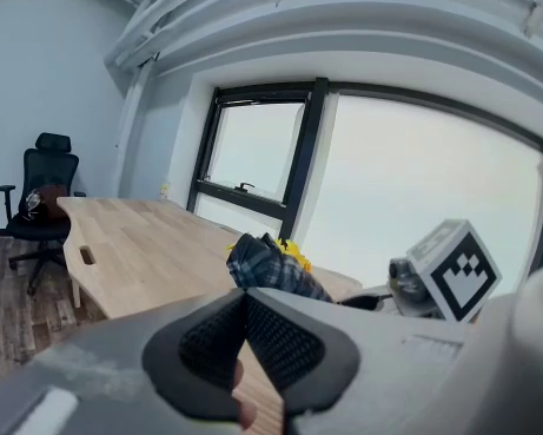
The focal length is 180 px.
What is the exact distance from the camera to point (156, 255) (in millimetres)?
483

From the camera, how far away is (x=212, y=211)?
4.587 feet

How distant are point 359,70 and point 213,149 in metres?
1.185

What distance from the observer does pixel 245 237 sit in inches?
7.44

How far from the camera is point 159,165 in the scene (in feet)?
3.943

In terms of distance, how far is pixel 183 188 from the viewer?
4.300 feet

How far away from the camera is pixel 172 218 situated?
2.758 feet

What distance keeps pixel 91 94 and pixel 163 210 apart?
1658 mm

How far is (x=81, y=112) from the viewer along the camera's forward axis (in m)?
0.957

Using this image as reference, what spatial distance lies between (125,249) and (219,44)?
148.1 centimetres

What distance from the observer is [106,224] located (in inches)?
20.82

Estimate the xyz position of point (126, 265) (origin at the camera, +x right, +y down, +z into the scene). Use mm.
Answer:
(-382, 144, 381)

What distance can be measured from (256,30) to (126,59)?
141.7 centimetres

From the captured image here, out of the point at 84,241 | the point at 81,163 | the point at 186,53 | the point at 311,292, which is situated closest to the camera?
the point at 311,292

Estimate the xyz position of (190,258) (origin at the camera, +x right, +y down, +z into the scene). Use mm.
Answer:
(-260, 141, 539)

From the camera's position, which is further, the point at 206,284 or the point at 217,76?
the point at 217,76

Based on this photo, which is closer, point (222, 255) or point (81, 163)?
point (222, 255)

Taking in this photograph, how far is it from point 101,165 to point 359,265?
2.547 metres

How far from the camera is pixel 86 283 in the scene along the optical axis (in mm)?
259

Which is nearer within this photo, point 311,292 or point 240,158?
point 311,292

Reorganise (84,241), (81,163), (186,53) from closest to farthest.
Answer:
(84,241) < (186,53) < (81,163)

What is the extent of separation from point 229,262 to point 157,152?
1497 mm

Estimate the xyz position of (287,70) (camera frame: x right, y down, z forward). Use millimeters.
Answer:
(140, -908, 900)
